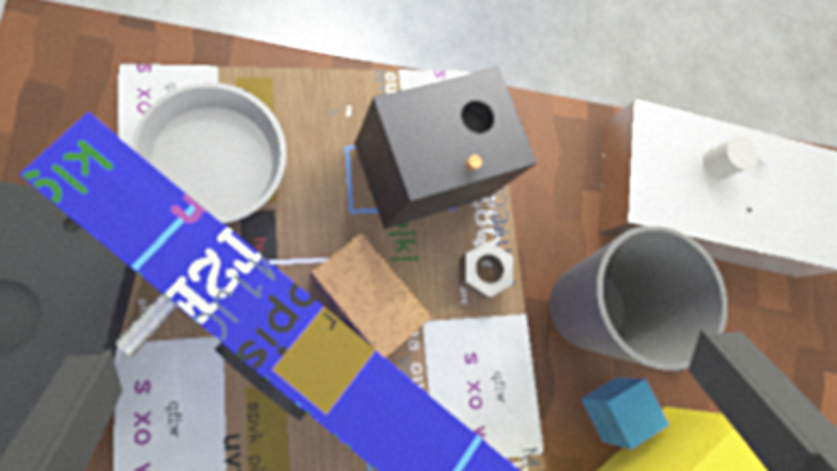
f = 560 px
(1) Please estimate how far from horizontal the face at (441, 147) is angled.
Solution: roughly 0°
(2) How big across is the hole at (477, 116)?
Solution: roughly 21 millimetres
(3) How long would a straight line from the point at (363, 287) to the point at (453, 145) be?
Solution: roughly 104 millimetres
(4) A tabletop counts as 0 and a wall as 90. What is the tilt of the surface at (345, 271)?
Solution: roughly 0°
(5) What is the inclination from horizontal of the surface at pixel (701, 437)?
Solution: roughly 90°
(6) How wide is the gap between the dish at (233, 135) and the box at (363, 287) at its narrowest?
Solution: roughly 51 millimetres
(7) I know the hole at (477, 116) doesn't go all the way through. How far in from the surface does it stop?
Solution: roughly 18 millimetres
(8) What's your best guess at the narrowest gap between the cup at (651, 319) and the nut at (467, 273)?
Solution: roughly 33 millimetres
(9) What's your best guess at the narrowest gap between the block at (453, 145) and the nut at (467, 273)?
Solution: roughly 31 millimetres
